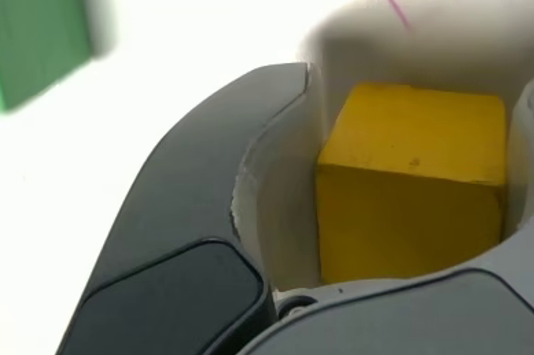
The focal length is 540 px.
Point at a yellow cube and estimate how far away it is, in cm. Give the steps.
Pixel: (412, 158)
Endpoints: (316, 183), (504, 183)
Size in pixels = 504 - 316 = 188 px
Actual size ~ 3.9 cm
Depth = focal length * actual size / size in pixels = 540 * 3.9 / 188 = 11.2 cm
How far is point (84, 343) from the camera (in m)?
0.063
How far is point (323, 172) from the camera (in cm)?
11.5
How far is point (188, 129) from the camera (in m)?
0.096
